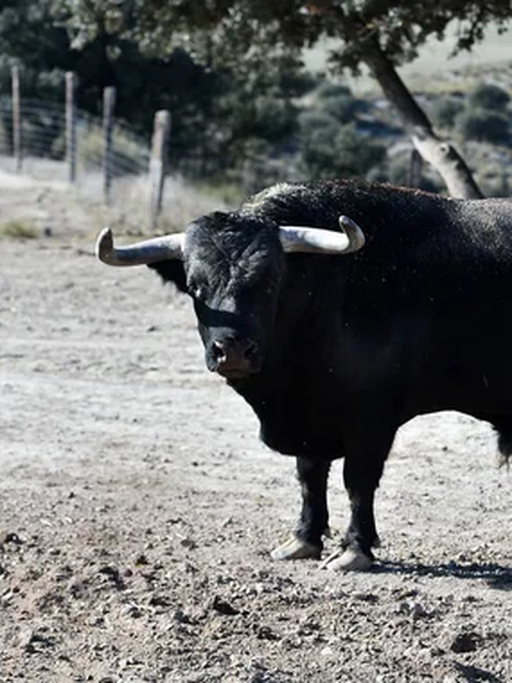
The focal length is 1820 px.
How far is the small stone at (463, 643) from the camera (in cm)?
783.2
